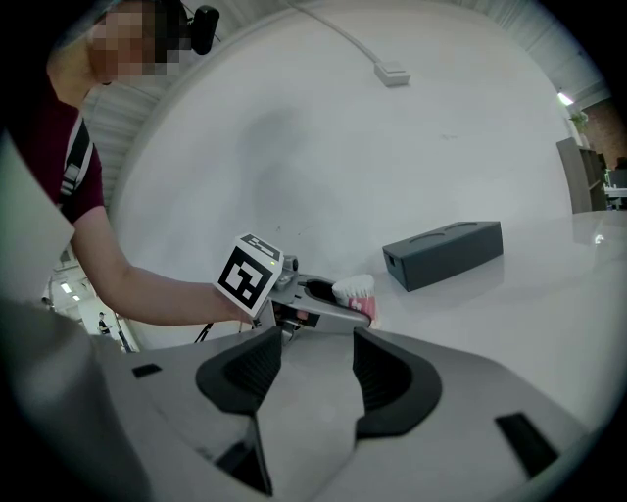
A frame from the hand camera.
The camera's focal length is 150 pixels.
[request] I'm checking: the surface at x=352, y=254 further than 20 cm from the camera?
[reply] yep
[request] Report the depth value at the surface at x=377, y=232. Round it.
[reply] 37 cm
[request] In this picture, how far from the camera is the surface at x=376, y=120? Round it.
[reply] 32 cm
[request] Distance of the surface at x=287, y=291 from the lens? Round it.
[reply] 17 cm
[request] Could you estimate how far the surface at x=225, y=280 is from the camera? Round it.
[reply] 15 cm
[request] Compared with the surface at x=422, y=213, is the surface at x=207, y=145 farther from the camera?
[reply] yep
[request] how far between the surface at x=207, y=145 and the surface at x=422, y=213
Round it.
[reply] 82 cm
